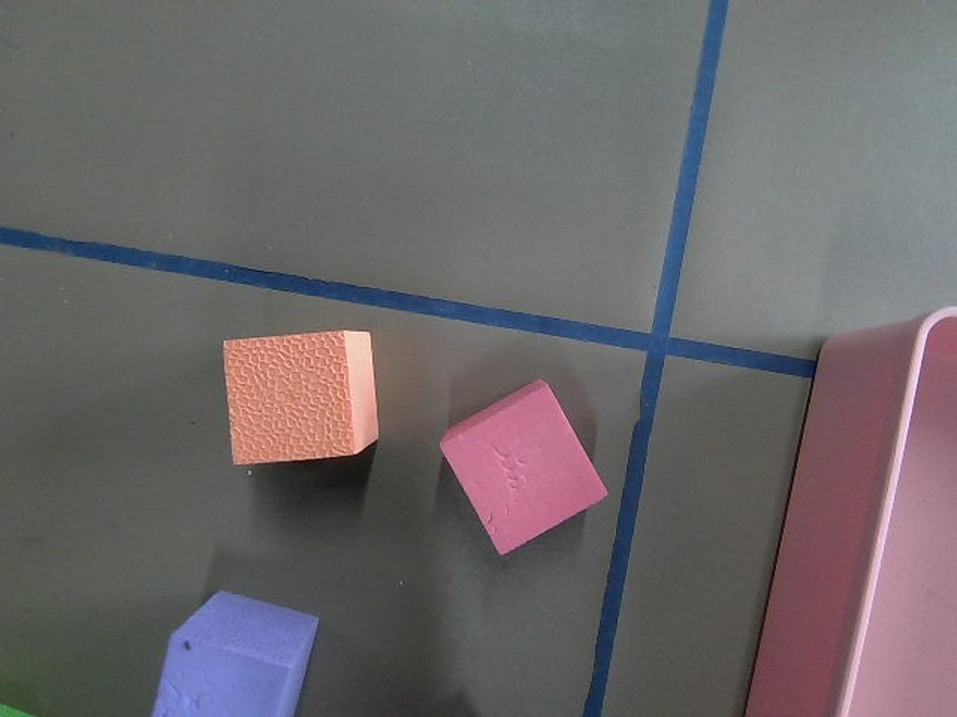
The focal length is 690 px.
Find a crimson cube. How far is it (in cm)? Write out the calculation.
Location: (524, 466)
Edges: (469, 496), (577, 435)
Span in pixels = √((577 - 469)² + (496 - 435)²) = 124 px
Real span ≈ 5.9 cm
Distance from the camera = focal length · real span / span in pixels = 690 · 5.9 / 124 = 32.8 cm
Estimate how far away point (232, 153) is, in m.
0.388
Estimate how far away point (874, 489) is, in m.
0.294
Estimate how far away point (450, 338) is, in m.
0.388
